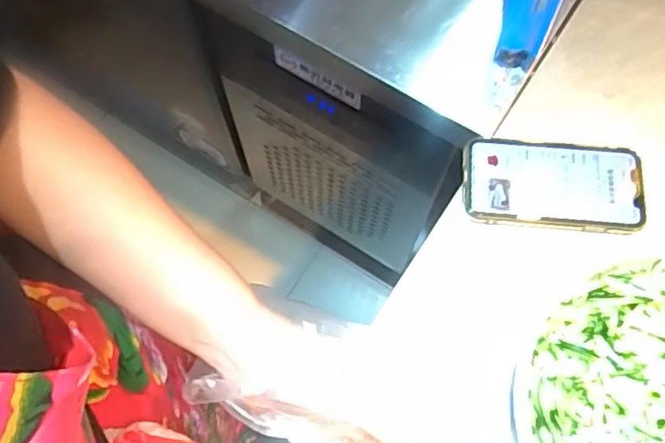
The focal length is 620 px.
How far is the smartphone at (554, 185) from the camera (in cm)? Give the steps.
Edges: (463, 180), (644, 194)
Actual size across the line of sight: about 15.8 cm
Size in pixels = sqrt((644 - 463)^2 + (194 - 180)^2) = 182 px
Depth = focal length * actual size / size in pixels = 620 * 15.8 / 182 = 53.8 cm
